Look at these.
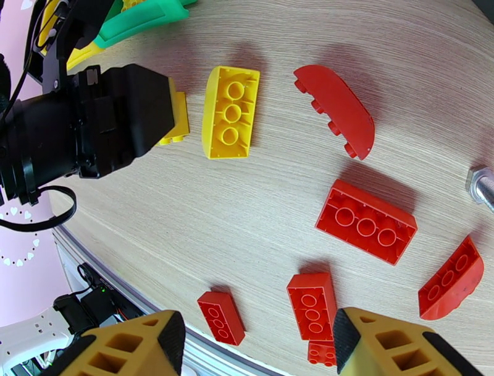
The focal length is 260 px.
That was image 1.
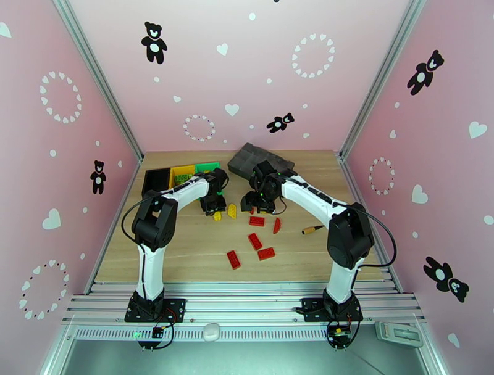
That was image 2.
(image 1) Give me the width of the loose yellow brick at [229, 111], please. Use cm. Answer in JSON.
{"estimate_cm": 3.6}
